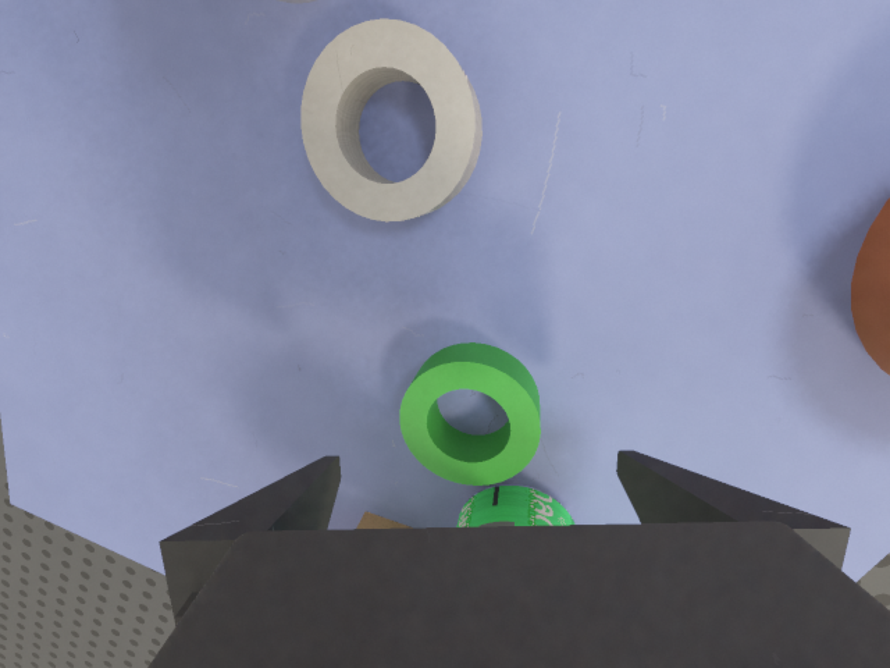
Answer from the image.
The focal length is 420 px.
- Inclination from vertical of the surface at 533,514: 0°
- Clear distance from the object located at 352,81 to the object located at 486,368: 5.1 centimetres
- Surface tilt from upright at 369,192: 90°
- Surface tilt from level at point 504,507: 90°
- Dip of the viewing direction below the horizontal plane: 67°
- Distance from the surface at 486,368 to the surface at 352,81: 10.0 centimetres
